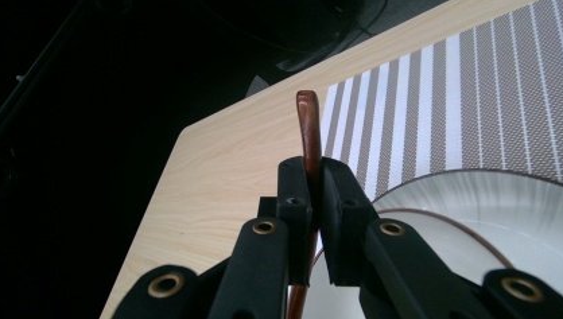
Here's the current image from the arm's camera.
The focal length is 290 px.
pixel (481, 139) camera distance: 21.0 cm
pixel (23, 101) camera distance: 95.0 cm
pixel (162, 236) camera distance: 53.3 cm
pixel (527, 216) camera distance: 16.1 cm
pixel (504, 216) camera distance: 17.1 cm
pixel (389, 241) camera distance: 6.4 cm
